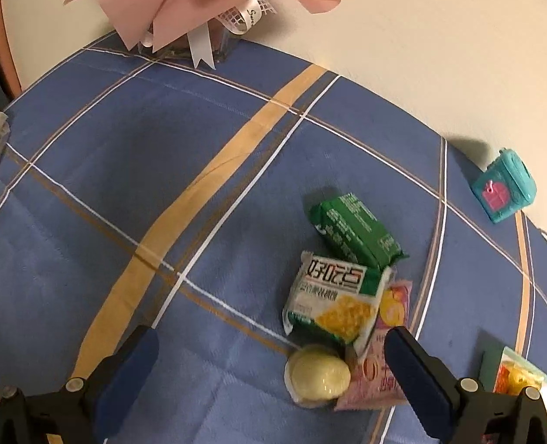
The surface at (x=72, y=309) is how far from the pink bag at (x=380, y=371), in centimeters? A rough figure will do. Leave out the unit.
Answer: 23
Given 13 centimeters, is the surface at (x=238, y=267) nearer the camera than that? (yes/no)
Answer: No
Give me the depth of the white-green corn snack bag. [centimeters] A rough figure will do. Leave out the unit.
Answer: 16
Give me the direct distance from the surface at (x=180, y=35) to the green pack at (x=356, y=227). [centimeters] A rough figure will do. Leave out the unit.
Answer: 25
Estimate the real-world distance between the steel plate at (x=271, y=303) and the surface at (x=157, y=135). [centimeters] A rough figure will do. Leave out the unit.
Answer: Can't see any steel plate
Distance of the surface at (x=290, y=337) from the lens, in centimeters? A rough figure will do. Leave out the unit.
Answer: 18
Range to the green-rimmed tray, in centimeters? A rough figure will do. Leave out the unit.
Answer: 19
